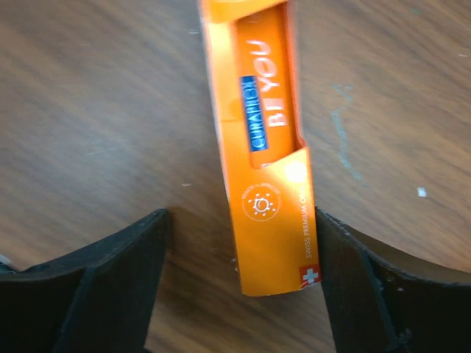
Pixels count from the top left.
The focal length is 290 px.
the orange Curaprox toothpaste box at <249, 34> distance from viewpoint (centimeters)	12.3
side offset the orange Curaprox toothpaste box at <249, 34> (centimeters)	right: 0.5
